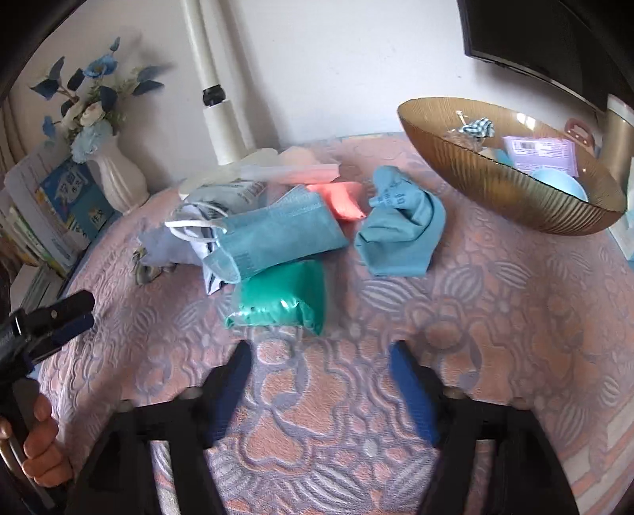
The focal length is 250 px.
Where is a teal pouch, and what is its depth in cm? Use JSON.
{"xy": [287, 294], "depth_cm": 12.9}
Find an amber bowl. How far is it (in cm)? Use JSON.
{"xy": [500, 188], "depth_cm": 12.2}
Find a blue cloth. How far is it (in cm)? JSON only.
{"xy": [397, 240], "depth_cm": 16.3}
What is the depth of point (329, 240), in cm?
16.5
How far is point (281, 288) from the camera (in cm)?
13.2
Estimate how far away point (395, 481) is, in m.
0.081
